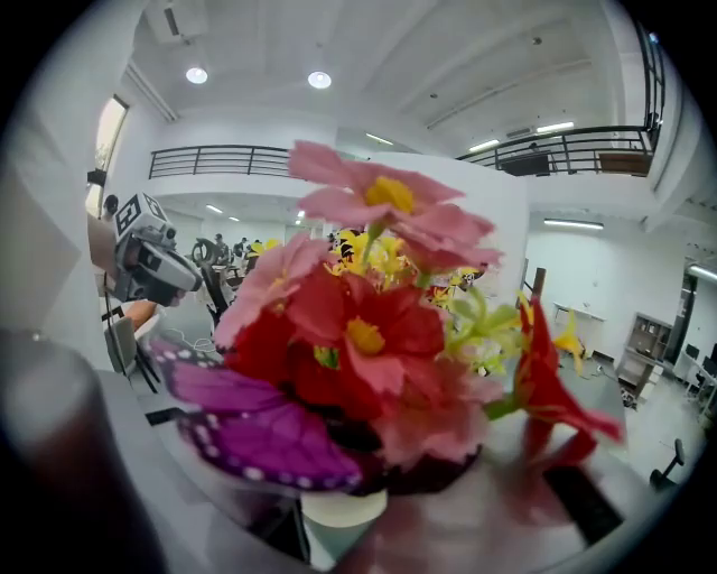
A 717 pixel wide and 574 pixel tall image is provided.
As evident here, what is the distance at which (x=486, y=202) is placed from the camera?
59.75 inches

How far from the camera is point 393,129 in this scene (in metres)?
4.48

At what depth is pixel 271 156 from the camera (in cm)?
342.6

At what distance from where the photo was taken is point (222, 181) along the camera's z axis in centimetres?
306.4

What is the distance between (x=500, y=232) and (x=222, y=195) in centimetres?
548.8

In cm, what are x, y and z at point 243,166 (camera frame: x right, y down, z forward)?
(-282.9, -289.6, 317.2)

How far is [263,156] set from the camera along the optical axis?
3.36 m

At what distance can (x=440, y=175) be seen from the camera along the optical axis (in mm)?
2053

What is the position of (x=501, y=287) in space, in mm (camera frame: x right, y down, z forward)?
(1438, 31, 1418)

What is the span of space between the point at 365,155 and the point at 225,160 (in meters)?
4.79

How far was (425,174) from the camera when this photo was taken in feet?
7.58

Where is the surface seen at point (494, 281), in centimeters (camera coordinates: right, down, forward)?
(139.4, -2.6, 147.1)

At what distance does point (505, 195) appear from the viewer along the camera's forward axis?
1.31m

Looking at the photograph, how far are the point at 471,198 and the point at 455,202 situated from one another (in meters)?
0.23

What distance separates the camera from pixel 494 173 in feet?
4.50
